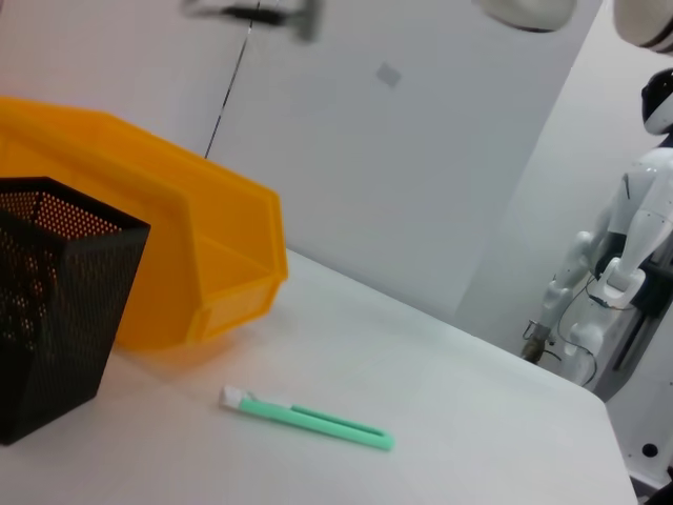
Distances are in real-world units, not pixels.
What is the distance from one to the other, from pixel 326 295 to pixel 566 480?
1.042 ft

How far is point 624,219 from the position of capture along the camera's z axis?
1.889 metres

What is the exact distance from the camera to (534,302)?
2.424m

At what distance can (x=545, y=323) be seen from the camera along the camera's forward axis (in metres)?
2.241

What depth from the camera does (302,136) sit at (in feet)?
2.761

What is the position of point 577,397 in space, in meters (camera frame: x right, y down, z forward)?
(0.278, 0.159, 0.723)

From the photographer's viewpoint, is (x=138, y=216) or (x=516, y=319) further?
(x=516, y=319)

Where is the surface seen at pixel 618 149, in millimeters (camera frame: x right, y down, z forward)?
(1024, -374, 2290)

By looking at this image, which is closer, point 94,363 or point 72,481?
point 72,481

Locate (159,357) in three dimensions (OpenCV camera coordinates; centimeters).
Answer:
(-11.8, 7.1, 44.7)

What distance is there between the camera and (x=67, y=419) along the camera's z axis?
1.133ft

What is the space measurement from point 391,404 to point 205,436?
18.7 cm

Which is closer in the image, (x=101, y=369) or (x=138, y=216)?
(x=101, y=369)

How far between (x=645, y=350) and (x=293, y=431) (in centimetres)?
171.6

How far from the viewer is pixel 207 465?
0.353m

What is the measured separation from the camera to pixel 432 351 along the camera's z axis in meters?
0.680

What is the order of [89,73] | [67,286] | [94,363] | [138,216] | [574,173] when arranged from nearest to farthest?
[67,286]
[94,363]
[138,216]
[89,73]
[574,173]

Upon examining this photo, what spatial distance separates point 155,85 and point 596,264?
159.1 cm

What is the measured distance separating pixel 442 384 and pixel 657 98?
5.405 feet

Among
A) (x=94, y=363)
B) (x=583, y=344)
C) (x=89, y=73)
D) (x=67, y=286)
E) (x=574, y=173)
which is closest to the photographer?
(x=67, y=286)

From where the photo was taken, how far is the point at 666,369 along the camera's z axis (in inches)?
72.72

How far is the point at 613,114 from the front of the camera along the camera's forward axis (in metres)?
2.279

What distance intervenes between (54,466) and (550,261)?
7.524 feet
